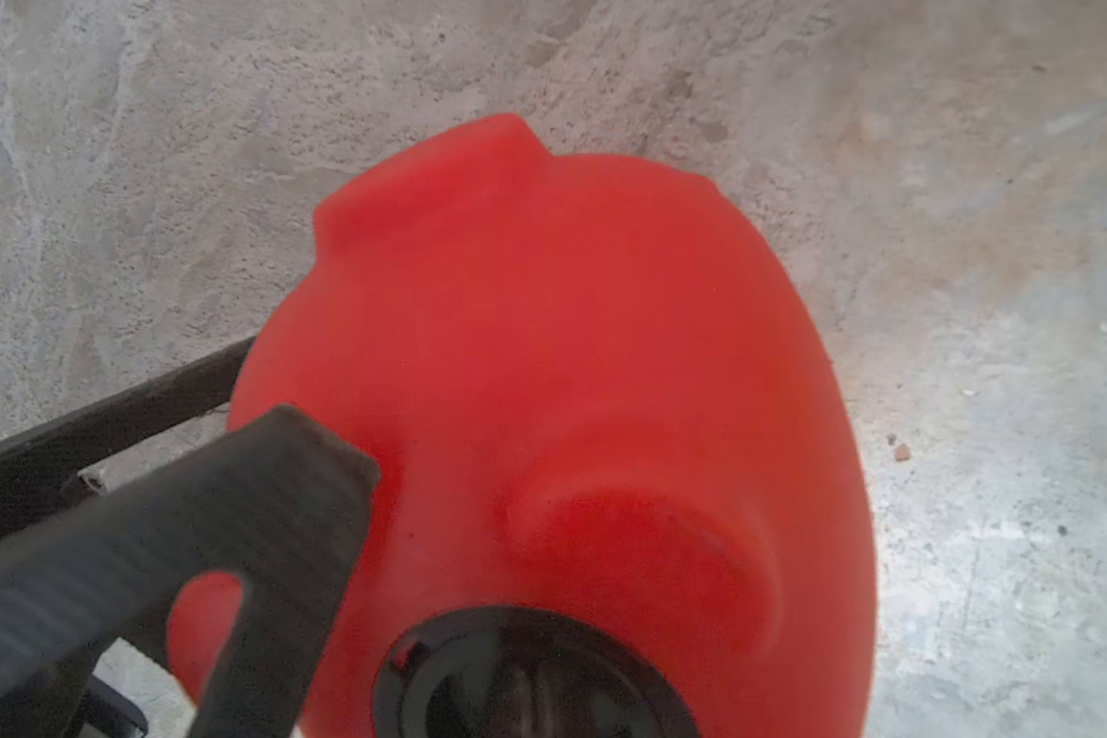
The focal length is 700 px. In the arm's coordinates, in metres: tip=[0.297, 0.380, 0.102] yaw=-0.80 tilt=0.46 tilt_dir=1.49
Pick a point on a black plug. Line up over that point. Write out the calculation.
Black plug: at (418, 705)
Spot straight below the gripper: (645, 453)
Error right in the image ~ -0.012 m
Error up in the image ~ 0.002 m
Image right, in the arm's axes = (cos(yaw), sin(yaw)) = (cos(-0.80), sin(-0.80)) = (0.697, -0.717)
Image up, in the arm's axes = (-sin(yaw), cos(yaw)) = (0.717, 0.697)
Move = error right * image right + error up * image up = -0.012 * (0.697, -0.717) + 0.002 * (0.717, 0.697) = (-0.007, 0.010) m
Target = tip + move = (0.297, 0.380) + (-0.007, 0.010) = (0.290, 0.390) m
Distance to move = sqrt((-0.007)**2 + 0.010**2) = 0.012 m
Lined up before moving (within 0.02 m)? 0.012 < 0.02, so yes
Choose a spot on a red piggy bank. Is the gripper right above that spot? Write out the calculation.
Red piggy bank: at (571, 381)
Spot straight below the gripper: (645, 453)
Error right in the image ~ 0.006 m, ignoring height (the point only appears left of the landing spot because of the viewpoint)
Error up in the image ~ 0.042 m
Image right, in the arm's axes = (cos(yaw), sin(yaw)) = (cos(-0.80), sin(-0.80)) = (0.697, -0.717)
Image up, in the arm's axes = (-sin(yaw), cos(yaw)) = (0.717, 0.697)
Move = error right * image right + error up * image up = 0.006 * (0.697, -0.717) + 0.042 * (0.717, 0.697) = (0.034, 0.025) m
Target = tip + move = (0.297, 0.380) + (0.034, 0.025) = (0.331, 0.405) m
Distance to move = sqrt(0.034**2 + 0.025**2) = 0.042 m
Lined up (within 0.02 m)? 0.042 >= 0.02, so no
